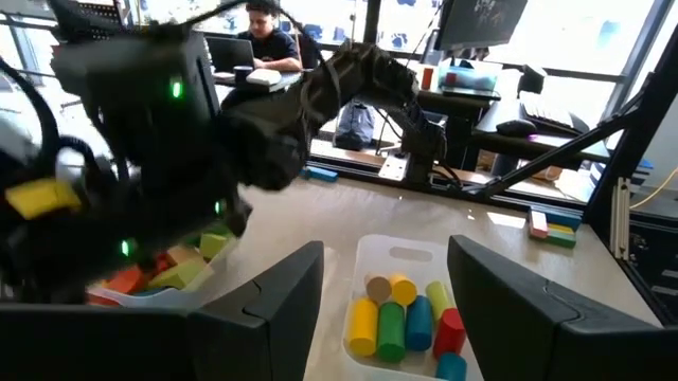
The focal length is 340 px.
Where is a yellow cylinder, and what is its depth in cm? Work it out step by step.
Position in the image: (361, 332)
Opposite edges: (361, 356), (364, 297)
Size in pixels = sqrt((364 - 361)^2 + (356 - 297)^2) = 59 px
Actual size ≈ 6.4 cm
Depth = focal length * actual size / size in pixels = 340 * 6.4 / 59 = 36.9 cm
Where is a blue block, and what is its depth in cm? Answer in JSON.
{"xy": [568, 220], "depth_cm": 63.3}
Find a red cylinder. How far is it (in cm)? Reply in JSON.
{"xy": [450, 338], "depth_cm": 35.0}
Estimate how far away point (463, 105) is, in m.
0.96
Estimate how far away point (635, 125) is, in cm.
60.0
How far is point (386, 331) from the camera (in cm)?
37.0
